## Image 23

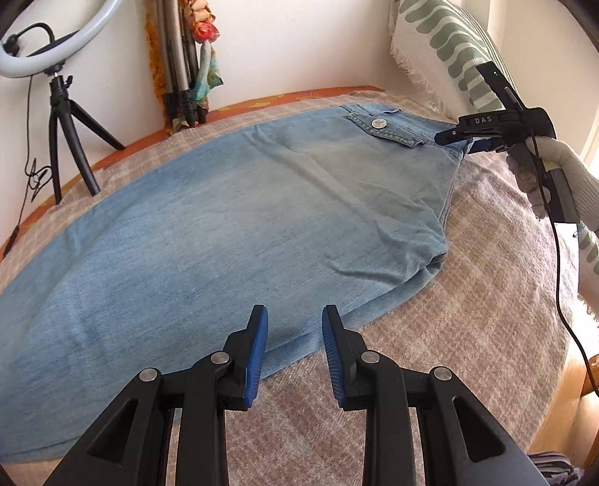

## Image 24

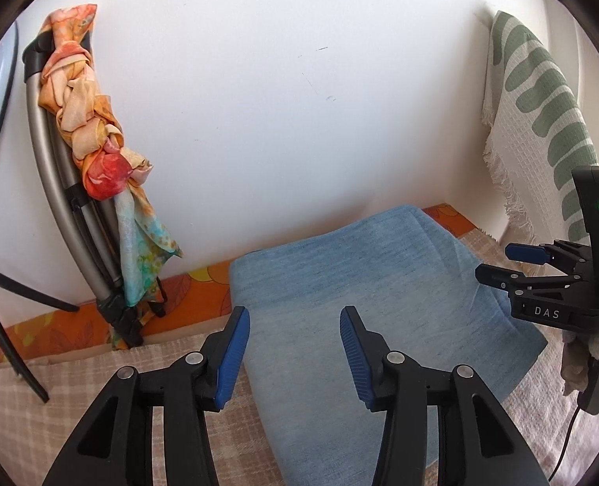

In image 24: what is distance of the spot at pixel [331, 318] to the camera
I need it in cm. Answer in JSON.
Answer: {"estimate_cm": 19.0}
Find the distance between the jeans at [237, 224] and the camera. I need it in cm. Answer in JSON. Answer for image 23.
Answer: {"estimate_cm": 19.2}
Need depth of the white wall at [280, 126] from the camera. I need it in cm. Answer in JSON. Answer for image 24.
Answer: {"estimate_cm": 21.4}
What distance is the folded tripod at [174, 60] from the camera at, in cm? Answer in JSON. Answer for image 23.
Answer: {"estimate_cm": 23.9}
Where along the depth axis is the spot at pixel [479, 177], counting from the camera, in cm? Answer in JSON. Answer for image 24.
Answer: {"estimate_cm": 39.1}
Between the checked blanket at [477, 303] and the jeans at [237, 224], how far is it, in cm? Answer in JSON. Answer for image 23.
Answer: {"estimate_cm": 20.6}
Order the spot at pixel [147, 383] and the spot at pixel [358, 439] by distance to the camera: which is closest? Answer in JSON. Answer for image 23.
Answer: {"estimate": "spot at pixel [147, 383]"}
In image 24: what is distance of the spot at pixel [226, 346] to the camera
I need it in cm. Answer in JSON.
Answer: {"estimate_cm": 8.3}
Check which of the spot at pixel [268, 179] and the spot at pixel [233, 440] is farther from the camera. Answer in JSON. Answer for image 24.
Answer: {"estimate": "spot at pixel [268, 179]"}
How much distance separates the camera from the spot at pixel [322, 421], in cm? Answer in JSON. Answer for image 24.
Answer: {"estimate_cm": 12.6}
